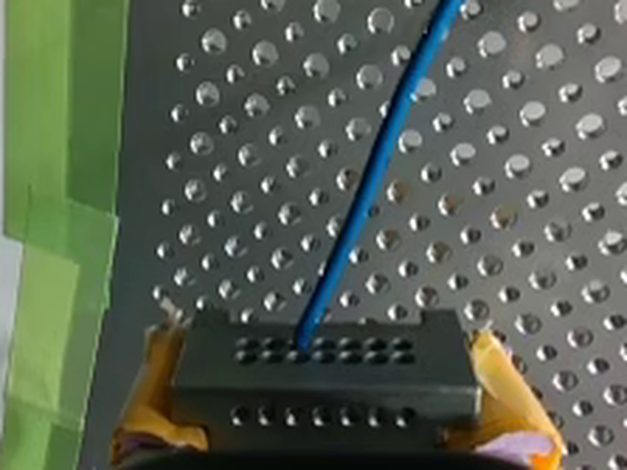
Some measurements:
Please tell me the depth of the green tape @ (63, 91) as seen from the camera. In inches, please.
13.3in
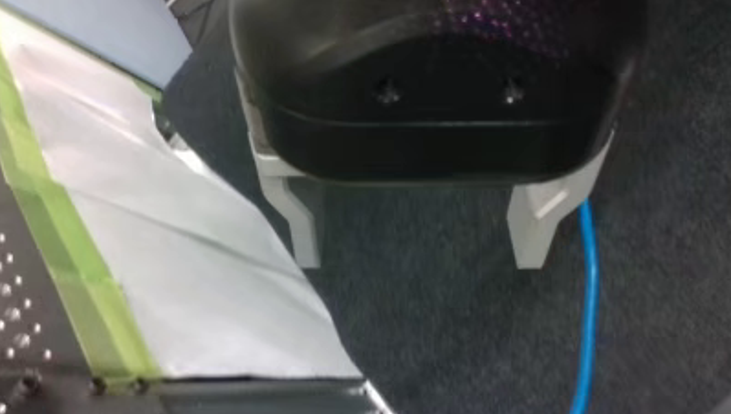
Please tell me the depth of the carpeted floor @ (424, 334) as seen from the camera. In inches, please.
23.6in
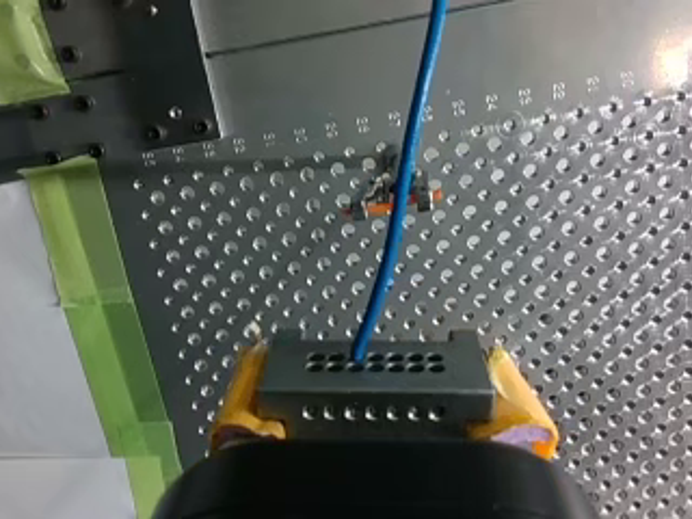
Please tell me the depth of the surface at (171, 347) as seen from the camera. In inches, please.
18.1in
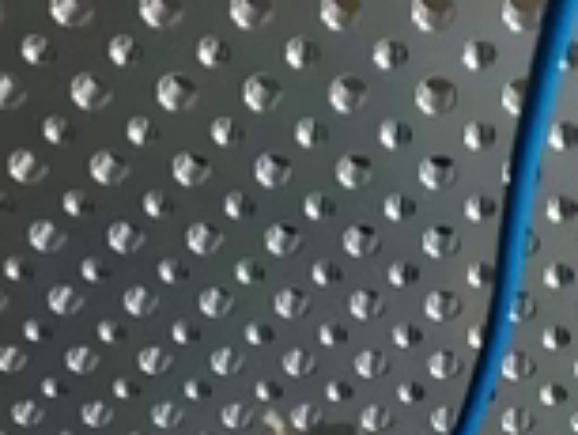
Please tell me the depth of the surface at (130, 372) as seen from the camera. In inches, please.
12.8in
